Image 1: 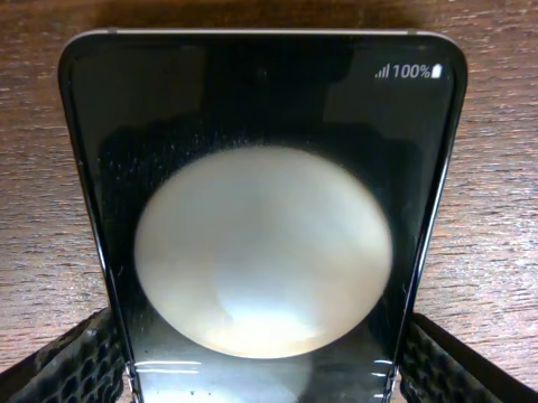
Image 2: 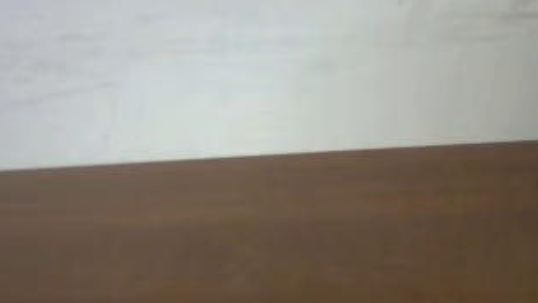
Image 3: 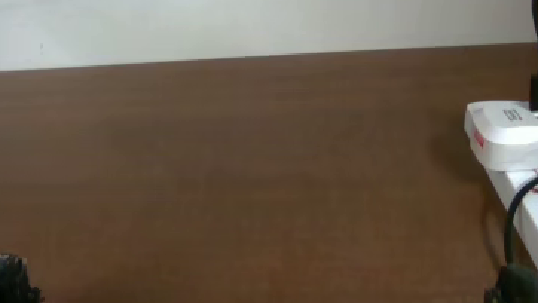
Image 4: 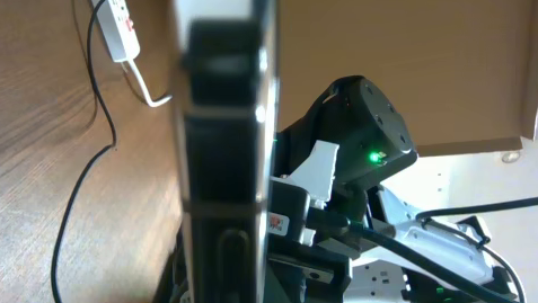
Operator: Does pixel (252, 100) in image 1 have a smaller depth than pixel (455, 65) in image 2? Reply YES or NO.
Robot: YES.
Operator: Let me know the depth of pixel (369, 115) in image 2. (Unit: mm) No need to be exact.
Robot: 615 millimeters.
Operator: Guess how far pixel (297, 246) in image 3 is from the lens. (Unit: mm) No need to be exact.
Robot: 345 millimeters.
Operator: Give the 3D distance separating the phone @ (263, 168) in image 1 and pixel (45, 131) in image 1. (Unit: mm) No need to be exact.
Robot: 47 millimeters.
